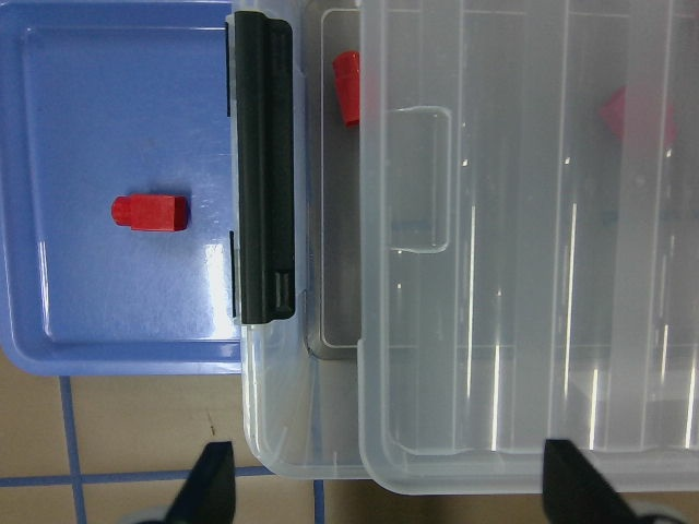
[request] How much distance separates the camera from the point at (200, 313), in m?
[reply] approximately 0.474 metres
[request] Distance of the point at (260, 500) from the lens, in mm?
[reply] approximately 501 millimetres
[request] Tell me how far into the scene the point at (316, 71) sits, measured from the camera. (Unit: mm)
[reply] approximately 449 millimetres
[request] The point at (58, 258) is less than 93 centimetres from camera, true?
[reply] yes
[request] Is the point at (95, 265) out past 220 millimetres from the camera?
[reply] yes
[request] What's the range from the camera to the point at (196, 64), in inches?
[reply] approximately 17.5 inches
